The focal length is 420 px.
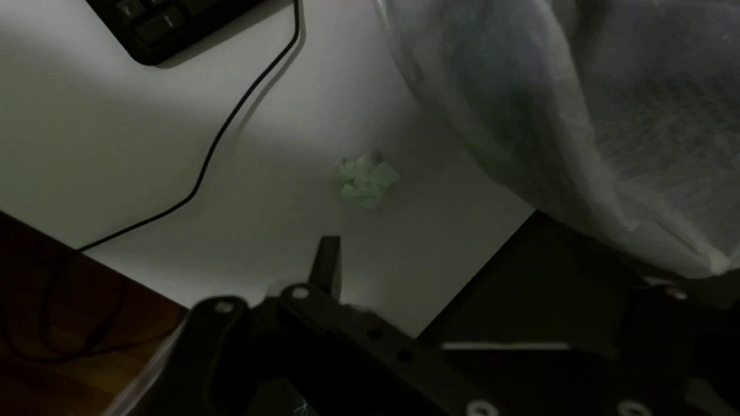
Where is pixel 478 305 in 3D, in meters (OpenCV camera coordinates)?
(0.123, 0.112, 0.493)

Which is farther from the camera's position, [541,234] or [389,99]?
[541,234]

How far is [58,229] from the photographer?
0.359 m

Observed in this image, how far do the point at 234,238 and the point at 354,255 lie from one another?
12.5cm

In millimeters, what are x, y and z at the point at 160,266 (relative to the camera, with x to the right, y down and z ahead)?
(-199, 53, 398)

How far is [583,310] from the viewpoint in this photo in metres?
0.405

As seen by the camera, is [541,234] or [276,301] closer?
[276,301]

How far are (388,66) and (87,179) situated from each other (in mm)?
278

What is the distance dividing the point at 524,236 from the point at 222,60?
0.375 meters

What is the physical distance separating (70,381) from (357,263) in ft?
3.845

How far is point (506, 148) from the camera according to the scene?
19.1 cm

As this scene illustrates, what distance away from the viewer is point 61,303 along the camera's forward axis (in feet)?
3.644

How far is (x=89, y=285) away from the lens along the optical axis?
44.11 inches

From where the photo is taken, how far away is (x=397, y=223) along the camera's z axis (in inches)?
18.11

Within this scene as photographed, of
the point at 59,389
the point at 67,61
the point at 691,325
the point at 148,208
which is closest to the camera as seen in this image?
the point at 691,325

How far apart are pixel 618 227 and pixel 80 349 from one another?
138.9 centimetres

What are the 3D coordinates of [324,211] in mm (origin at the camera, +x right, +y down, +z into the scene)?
(-49, 1, 428)

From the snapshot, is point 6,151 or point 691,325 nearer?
point 691,325

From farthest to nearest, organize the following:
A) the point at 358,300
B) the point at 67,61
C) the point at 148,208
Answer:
the point at 358,300
the point at 148,208
the point at 67,61

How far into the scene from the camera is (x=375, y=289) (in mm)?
480

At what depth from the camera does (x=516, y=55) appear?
0.151 m

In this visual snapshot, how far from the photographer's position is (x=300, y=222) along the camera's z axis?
425 mm

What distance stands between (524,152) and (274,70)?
25.7 centimetres
